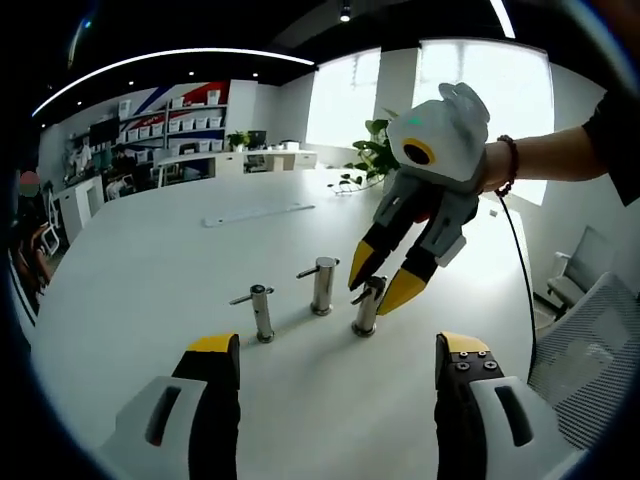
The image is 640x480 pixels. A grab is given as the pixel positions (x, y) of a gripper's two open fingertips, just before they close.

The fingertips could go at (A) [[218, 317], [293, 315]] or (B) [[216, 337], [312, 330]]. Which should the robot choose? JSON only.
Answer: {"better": "A", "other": "misses"}

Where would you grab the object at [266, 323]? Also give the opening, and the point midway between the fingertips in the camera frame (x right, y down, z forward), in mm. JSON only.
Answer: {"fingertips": [[235, 340], [274, 295]], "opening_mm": 65, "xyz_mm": [-68, 65, 173]}

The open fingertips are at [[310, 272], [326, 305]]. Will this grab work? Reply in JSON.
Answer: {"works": true}

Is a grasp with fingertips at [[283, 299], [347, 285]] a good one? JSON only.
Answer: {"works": false, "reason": "blocked"}

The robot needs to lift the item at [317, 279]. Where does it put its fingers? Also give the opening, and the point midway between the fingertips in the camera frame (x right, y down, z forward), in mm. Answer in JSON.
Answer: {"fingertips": [[303, 278], [336, 299]], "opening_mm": 46, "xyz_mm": [-14, 47, 216]}

